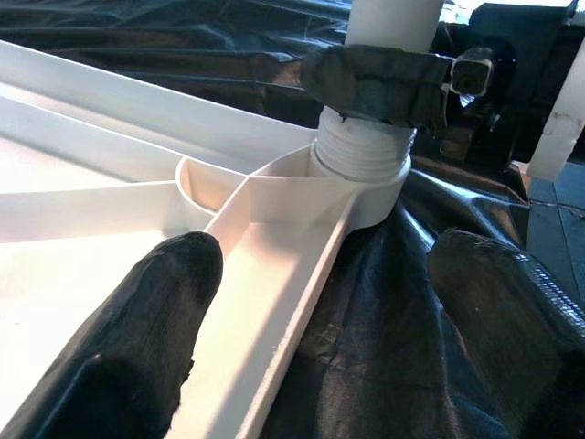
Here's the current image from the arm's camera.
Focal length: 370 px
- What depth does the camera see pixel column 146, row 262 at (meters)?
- 0.077 meters
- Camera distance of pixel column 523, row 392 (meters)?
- 0.067 meters
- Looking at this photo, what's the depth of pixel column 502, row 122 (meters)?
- 0.123 meters
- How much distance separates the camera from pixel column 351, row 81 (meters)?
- 0.130 meters
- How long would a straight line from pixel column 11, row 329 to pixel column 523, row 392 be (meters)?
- 0.164 meters
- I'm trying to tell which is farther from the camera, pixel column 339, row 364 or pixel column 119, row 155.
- Pixel column 119, row 155
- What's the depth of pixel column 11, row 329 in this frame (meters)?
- 0.138 meters
